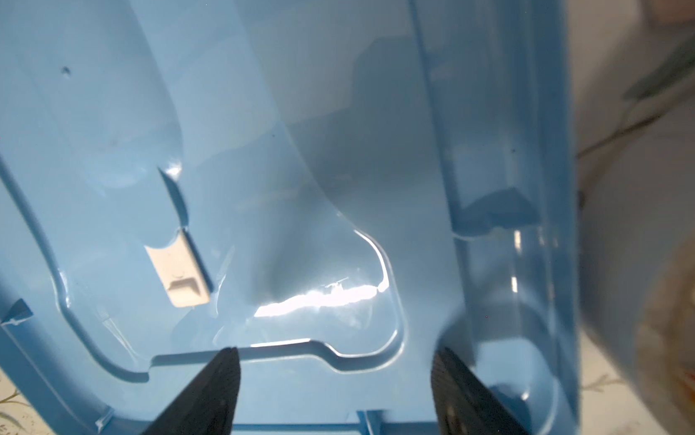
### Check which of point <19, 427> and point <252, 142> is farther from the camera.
It's point <19, 427>.

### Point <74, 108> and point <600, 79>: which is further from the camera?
Point <74, 108> is further.

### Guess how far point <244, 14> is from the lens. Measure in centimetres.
Maybe 7.0 cm.

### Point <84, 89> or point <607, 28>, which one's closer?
Point <607, 28> is nearer the lens.

